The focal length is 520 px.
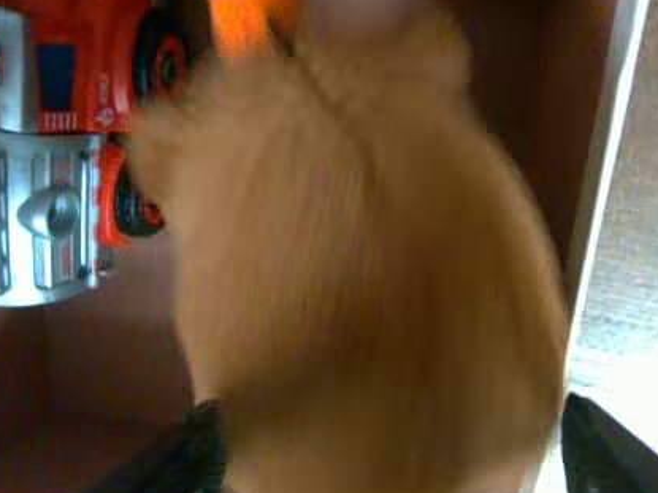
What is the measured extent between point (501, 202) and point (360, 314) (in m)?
0.04

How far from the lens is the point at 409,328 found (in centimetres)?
9.6

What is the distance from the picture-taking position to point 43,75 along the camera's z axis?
0.14 m

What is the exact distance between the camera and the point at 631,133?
0.554 ft

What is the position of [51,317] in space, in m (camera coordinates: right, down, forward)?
(-0.119, 0.031, 0.234)

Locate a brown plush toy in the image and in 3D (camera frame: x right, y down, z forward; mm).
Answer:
(368, 257), at (8, 2, 100)

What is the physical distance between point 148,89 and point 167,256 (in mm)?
75

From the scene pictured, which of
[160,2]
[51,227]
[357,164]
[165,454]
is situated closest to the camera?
[165,454]

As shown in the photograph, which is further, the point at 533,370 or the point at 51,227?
the point at 51,227

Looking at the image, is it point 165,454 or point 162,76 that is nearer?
point 165,454

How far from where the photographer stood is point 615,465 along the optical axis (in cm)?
6.8

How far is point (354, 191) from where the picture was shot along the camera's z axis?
0.341 ft

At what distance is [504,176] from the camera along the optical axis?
10.0 cm

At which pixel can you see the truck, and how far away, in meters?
(21, 145), 0.139 meters

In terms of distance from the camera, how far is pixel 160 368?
23.1 cm

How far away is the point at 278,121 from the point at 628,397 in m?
0.18

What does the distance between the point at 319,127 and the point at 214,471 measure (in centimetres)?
6.9

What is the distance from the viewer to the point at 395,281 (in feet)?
0.32

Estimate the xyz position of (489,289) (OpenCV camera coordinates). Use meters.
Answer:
(0.030, 0.008, 0.094)
